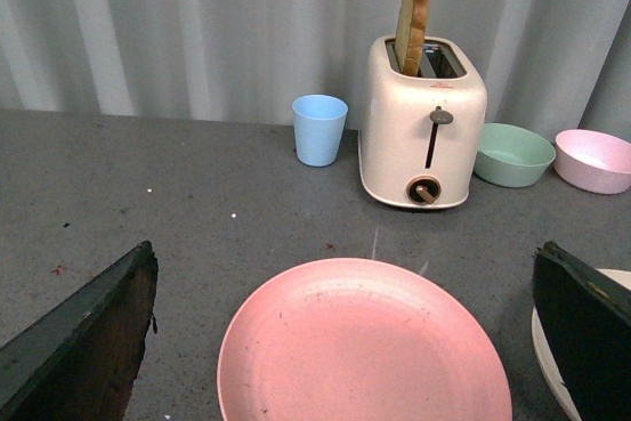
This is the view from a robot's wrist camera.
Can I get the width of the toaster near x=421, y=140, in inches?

About 5.4 inches.

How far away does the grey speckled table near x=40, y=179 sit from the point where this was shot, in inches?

About 24.0 inches.

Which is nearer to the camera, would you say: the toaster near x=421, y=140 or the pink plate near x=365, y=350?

The pink plate.

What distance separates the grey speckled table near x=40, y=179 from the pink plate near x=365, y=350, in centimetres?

About 48.0 centimetres.

